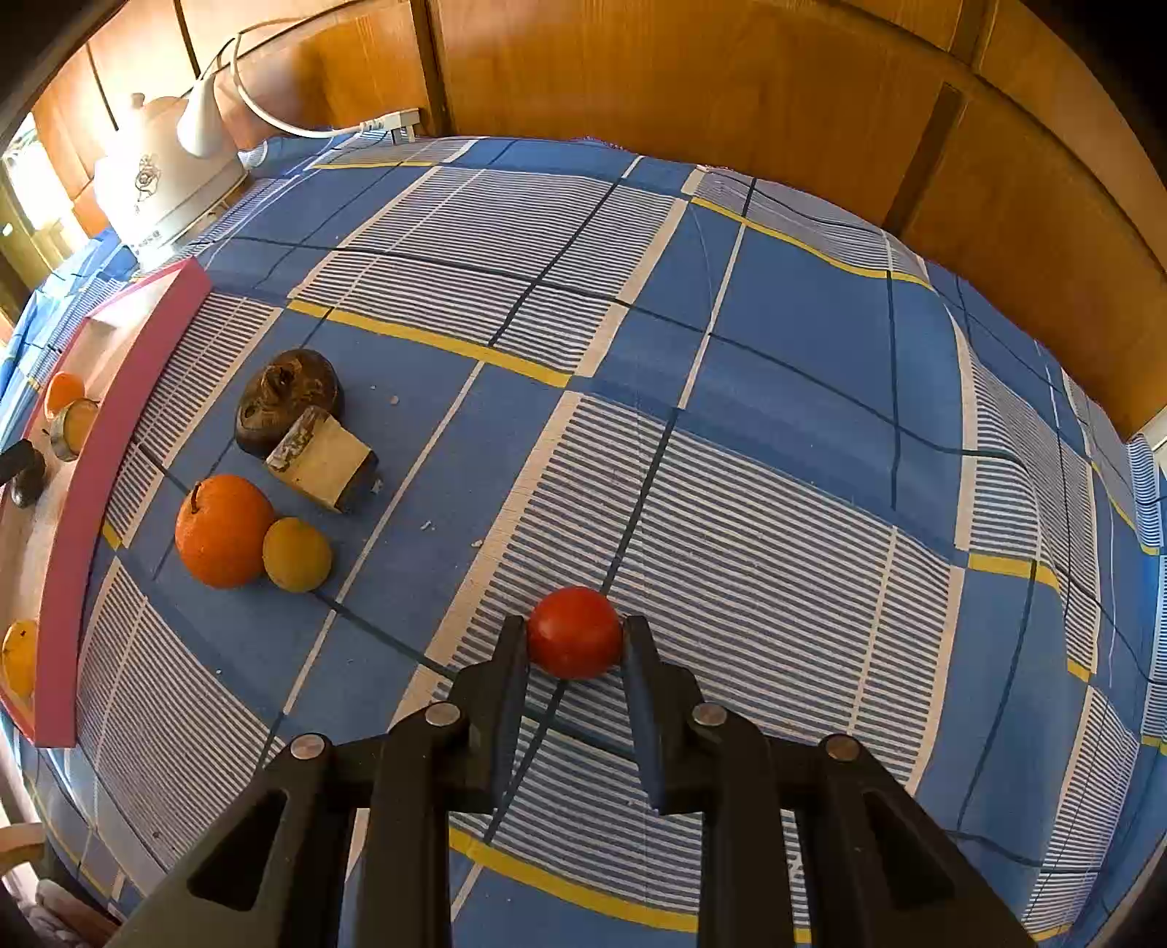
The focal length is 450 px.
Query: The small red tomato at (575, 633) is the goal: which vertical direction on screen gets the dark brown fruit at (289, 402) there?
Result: down
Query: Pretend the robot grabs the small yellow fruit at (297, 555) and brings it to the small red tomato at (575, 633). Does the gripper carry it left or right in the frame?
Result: right
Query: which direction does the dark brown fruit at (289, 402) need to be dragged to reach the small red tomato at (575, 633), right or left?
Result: right
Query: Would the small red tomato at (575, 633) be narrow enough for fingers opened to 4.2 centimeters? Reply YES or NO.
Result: YES
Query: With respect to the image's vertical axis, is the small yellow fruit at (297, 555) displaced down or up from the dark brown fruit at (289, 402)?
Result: down
